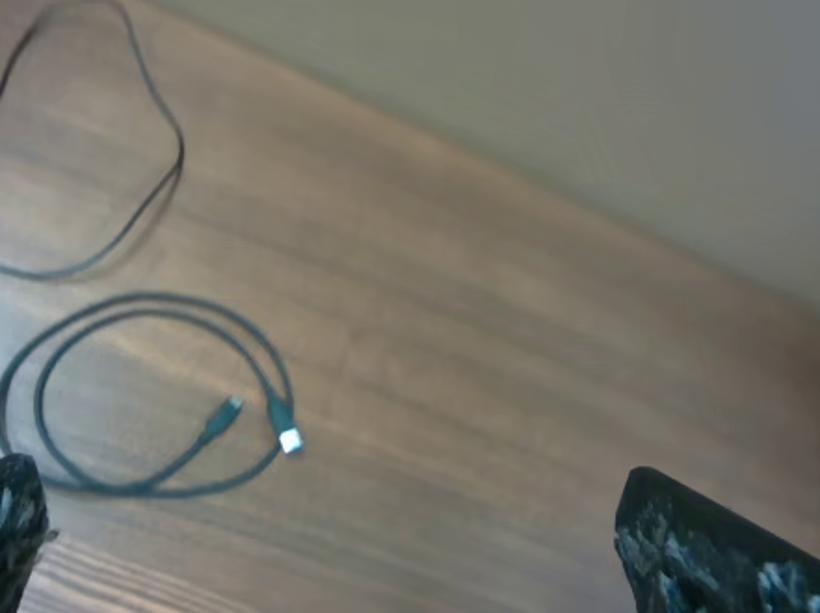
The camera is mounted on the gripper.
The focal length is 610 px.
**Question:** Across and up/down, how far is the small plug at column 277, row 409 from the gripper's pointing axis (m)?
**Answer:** 0.044 left and 0.201 down

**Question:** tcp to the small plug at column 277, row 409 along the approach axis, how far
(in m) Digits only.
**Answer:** 0.277

